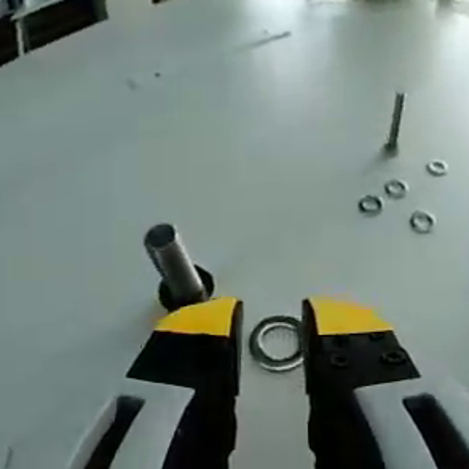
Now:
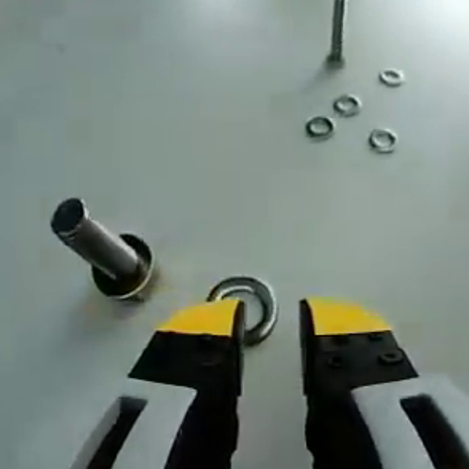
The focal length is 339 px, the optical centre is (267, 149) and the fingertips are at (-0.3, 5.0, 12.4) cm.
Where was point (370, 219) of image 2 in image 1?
[401, 283]
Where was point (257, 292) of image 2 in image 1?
[294, 329]
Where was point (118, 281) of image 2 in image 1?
[177, 300]
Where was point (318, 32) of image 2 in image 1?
[377, 120]
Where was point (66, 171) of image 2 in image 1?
[129, 199]
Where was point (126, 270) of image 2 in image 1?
[191, 293]
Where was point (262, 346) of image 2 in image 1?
[287, 374]
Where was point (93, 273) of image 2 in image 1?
[159, 289]
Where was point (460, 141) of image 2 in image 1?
out of view
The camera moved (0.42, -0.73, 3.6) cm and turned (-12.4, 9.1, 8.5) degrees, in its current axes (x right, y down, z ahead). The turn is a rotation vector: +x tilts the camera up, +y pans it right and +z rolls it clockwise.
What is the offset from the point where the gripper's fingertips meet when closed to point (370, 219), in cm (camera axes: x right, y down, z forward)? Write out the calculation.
In image 1: (401, 283)
Lens distortion: too large to triangulate
Estimated depth ~ 17.7 cm
Right of the camera ~ 5.7 cm
Down from the camera ~ 3.8 cm
Offset = (right, down, depth) - fingertips = (5.7, 3.8, 17.7) - (-0.3, 5.0, 12.4) = (6.0, -1.2, 5.3) cm
Between the fingers? no
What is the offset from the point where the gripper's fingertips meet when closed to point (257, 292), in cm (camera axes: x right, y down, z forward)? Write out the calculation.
In image 1: (294, 329)
Lens distortion: too large to triangulate
Estimated depth ~ 15.5 cm
Right of the camera ~ -0.5 cm
Down from the camera ~ 7.0 cm
Offset = (right, down, depth) - fingertips = (-0.5, 7.0, 15.5) - (-0.3, 5.0, 12.4) = (-0.2, 2.0, 3.1) cm
Between the fingers? no
